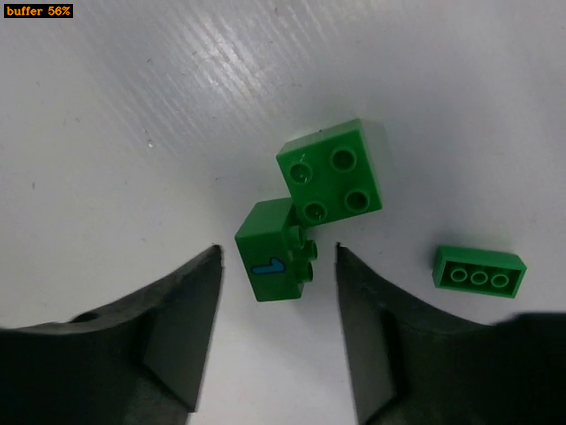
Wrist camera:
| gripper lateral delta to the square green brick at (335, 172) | right 2 cm |
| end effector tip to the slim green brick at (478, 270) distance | 8 cm |
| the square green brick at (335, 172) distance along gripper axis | 1 cm |
